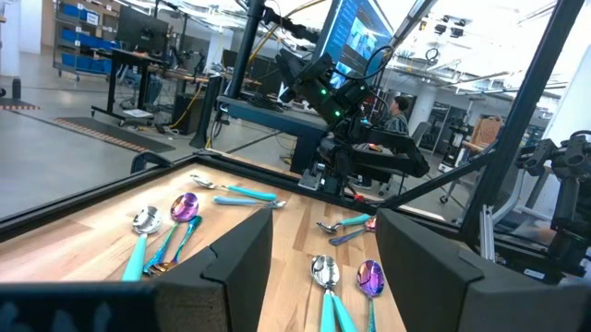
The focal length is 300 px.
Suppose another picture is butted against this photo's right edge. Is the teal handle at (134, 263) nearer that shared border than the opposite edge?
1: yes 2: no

2

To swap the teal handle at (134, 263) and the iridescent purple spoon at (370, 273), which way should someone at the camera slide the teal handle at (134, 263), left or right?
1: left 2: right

2

